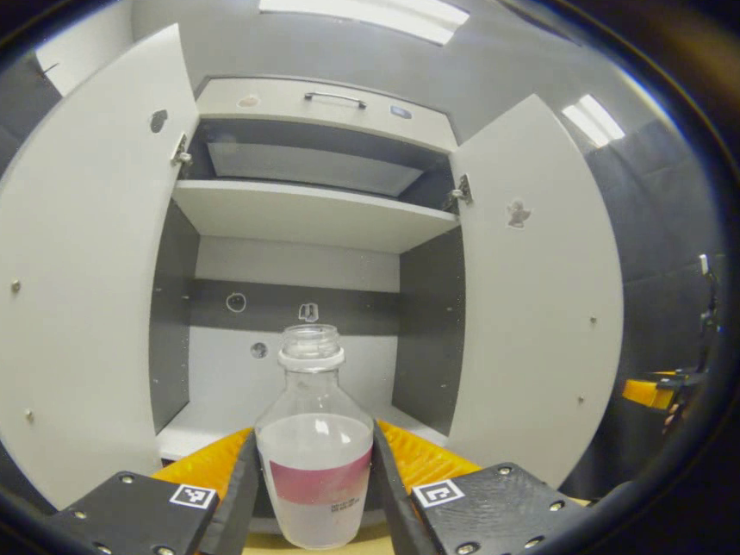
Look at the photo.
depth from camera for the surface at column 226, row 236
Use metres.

0.57 metres, roughly.

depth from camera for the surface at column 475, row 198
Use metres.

0.44 metres, roughly.

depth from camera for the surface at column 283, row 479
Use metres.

0.10 metres, roughly.

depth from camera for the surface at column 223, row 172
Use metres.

0.57 metres, roughly.

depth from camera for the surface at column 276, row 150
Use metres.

0.50 metres, roughly.

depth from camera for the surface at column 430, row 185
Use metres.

0.59 metres, roughly.

